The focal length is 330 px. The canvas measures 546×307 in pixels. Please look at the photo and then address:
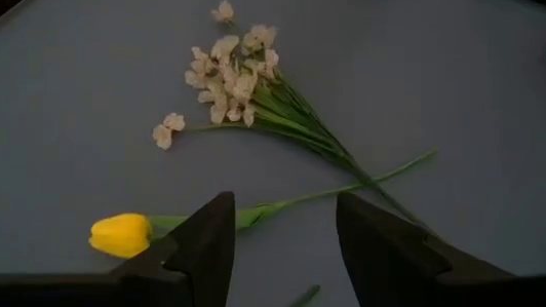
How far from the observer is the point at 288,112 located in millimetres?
317

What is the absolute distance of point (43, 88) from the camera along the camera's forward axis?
0.325 metres

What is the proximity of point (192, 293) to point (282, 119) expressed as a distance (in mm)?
261

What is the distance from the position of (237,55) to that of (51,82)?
0.195 meters

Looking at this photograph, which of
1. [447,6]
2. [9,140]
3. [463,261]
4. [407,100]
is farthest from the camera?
[447,6]

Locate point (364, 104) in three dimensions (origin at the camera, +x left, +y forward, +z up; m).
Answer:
(-0.098, 0.361, 0.053)

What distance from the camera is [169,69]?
0.353 m

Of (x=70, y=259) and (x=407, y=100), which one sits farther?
(x=407, y=100)

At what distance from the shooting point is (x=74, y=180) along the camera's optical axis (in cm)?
28.6

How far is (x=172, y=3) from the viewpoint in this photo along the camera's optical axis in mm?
399

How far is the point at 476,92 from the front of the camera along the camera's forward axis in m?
0.387

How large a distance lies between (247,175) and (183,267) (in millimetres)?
247

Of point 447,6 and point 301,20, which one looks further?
point 447,6

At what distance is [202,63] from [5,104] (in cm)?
19.8

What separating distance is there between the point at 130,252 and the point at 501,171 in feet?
1.158

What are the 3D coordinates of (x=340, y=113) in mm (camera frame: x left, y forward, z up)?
(-70, 352, 42)

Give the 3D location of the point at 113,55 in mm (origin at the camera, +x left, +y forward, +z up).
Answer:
(174, 353, 106)

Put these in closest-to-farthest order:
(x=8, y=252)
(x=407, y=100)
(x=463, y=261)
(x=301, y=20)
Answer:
(x=463, y=261) → (x=8, y=252) → (x=407, y=100) → (x=301, y=20)

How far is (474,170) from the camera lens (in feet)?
1.109

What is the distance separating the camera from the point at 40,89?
0.324 m

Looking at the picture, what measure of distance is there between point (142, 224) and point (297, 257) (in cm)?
12.8

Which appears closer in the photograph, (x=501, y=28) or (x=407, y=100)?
(x=407, y=100)

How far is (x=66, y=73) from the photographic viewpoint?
336 mm
